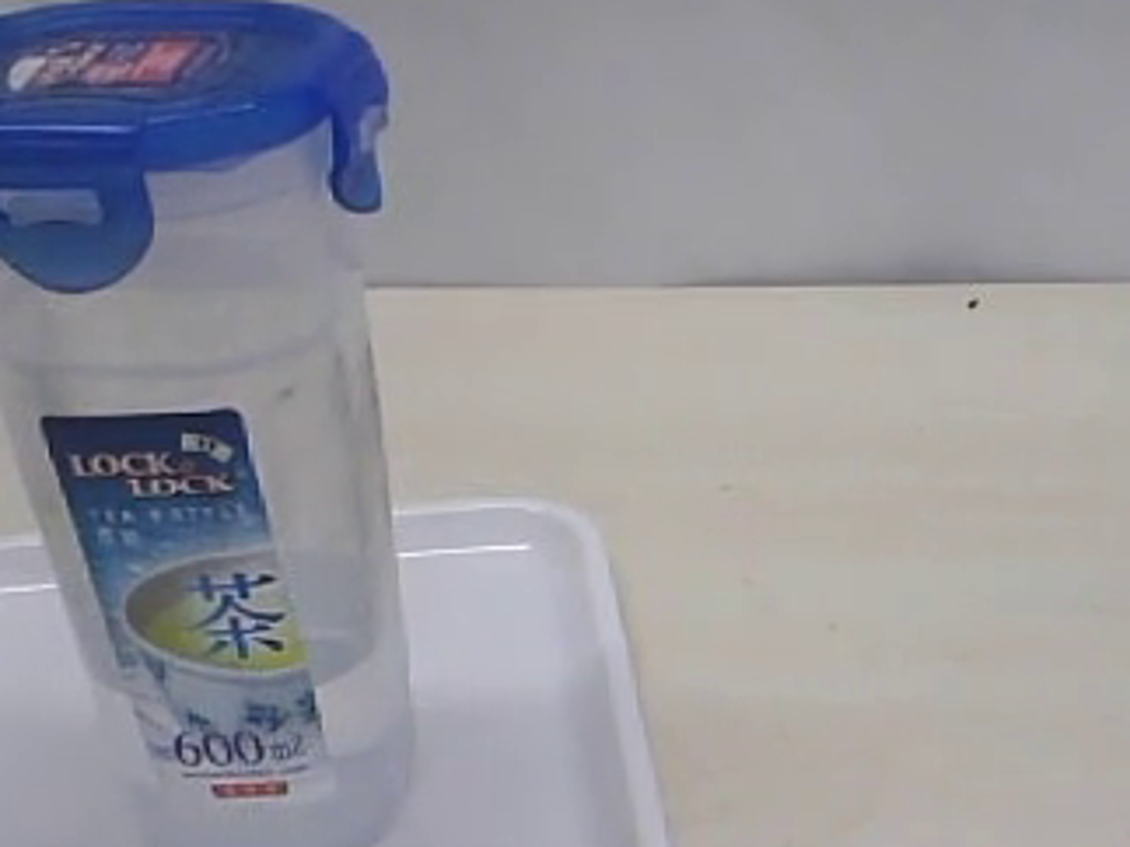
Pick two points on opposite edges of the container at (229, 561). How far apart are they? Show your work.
Actual size ≈ 18.9 cm
Opposite edges: (82, 3), (405, 794)
Apparent size = √((405 − 82)² + (794 − 3)²) = 854 px
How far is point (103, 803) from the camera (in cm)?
43.2
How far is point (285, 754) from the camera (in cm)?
38.0
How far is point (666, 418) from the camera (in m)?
0.59
